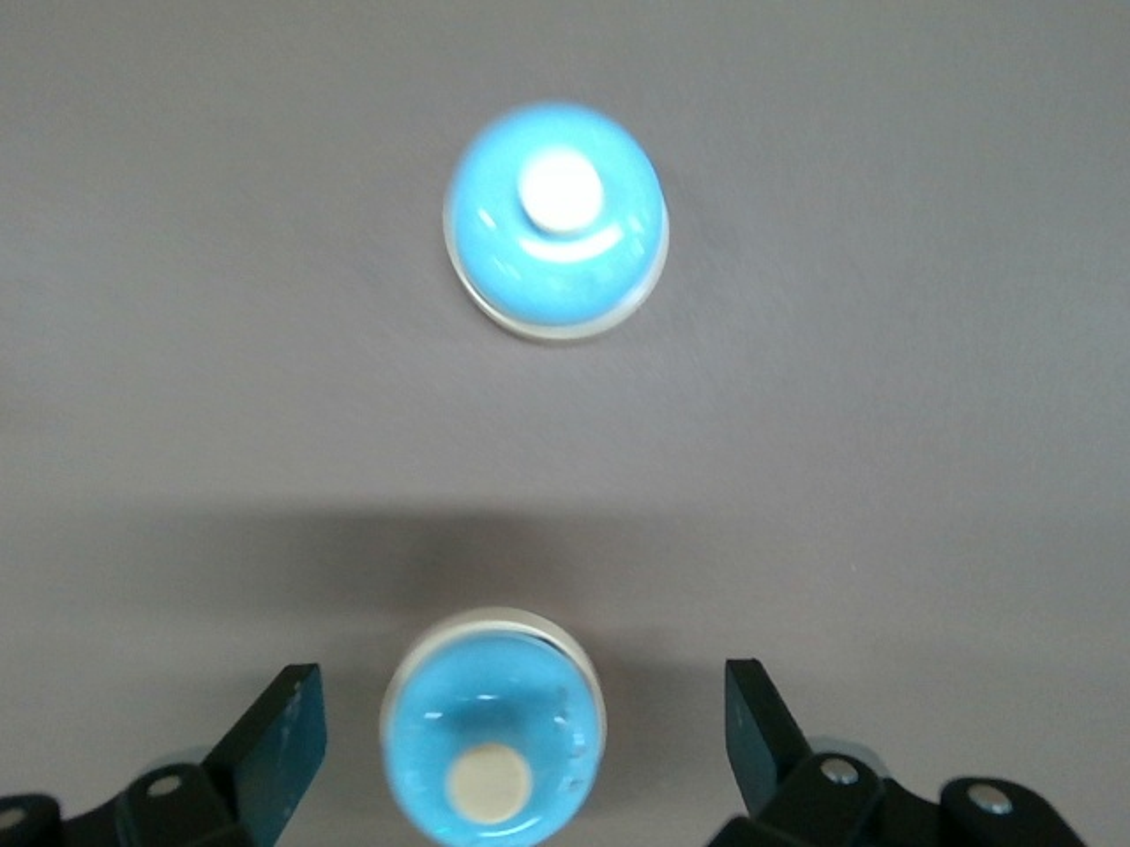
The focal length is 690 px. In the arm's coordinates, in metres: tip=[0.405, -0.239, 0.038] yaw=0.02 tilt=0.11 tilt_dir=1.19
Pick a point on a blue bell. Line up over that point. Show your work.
Blue bell: pixel (497, 743)
Spot straight below the gripper: (525, 643)
Gap right in the picture ~ -0.006 m
Gap up in the picture ~ -0.020 m
Picture right, in the arm's axes = (cos(yaw), sin(yaw)) = (cos(0.02), sin(0.02)) = (1.000, 0.020)
Picture up, in the arm's axes = (-sin(yaw), cos(yaw)) = (-0.020, 1.000)
Move = gap right * picture right + gap up * picture up = -0.006 * (1.000, 0.020) + (-0.020) * (-0.020, 1.000) = (-0.006, -0.020) m
Goal = tip + move = (0.405, -0.239) + (-0.006, -0.020) = (0.399, -0.259) m
Length of the move = sqrt((-0.006)**2 + (-0.020)**2) = 0.021 m
Already lined up (within 0.02 m)? 0.021 >= 0.02, so no
